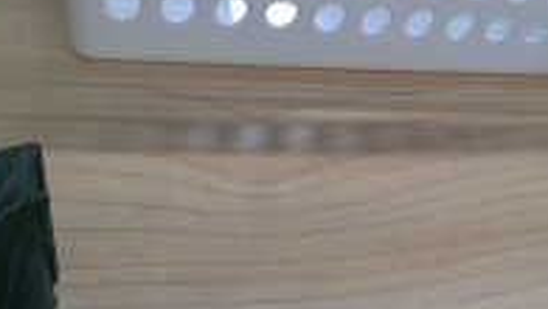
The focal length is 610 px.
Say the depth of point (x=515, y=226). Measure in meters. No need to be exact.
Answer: I'd estimate 0.17 meters.
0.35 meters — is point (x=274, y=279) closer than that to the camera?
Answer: yes
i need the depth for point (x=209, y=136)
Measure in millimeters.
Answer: Somewhere near 177 millimeters.
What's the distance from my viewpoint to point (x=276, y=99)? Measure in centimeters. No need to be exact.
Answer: Roughly 19 centimeters.
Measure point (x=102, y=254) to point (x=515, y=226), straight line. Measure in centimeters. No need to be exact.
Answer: I get 11 centimeters.
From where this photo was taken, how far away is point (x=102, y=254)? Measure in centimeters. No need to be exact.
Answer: It's 14 centimeters away.
